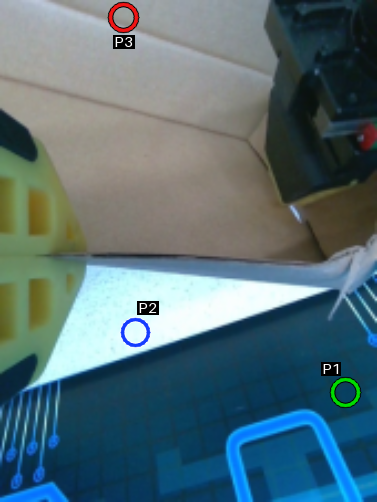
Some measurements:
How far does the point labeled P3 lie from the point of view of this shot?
0.190 m
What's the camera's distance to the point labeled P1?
0.399 m
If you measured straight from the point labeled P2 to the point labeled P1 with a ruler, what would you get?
0.299 m
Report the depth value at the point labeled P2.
0.456 m
